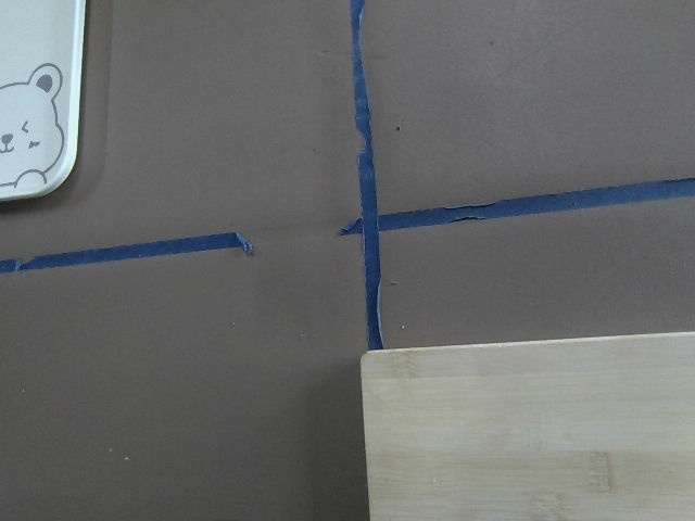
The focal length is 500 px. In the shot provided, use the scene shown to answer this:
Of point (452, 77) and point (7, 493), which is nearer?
point (452, 77)

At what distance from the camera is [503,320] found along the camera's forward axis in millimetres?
278

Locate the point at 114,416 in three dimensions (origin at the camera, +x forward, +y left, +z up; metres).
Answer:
(0.335, 0.157, -0.105)

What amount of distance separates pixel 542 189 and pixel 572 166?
0.80 inches

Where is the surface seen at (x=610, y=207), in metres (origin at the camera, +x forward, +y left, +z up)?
(0.271, -0.142, 0.028)

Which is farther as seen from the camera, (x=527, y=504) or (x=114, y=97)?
(x=114, y=97)

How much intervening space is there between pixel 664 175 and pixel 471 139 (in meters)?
0.103

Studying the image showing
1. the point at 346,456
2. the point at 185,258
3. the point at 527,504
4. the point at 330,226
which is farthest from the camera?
the point at 185,258

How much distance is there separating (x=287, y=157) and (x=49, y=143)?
0.642 ft

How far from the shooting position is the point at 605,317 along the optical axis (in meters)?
0.264

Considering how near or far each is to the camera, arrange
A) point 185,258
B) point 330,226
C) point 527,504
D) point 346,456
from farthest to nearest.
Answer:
point 185,258
point 330,226
point 346,456
point 527,504

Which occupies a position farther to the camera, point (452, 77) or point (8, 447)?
point (8, 447)

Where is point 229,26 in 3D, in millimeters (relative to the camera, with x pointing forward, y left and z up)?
(356, 85, 165)

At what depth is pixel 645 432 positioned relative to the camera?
239 mm

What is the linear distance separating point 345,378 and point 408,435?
5.1cm

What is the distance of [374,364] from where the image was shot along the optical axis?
0.278 m

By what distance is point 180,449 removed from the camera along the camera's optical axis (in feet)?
1.047

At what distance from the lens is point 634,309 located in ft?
0.856

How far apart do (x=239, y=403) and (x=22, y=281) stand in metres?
0.199

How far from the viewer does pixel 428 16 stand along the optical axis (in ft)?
1.036

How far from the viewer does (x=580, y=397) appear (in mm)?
249

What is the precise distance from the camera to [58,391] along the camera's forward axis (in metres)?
0.350

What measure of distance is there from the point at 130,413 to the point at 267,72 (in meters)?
0.246
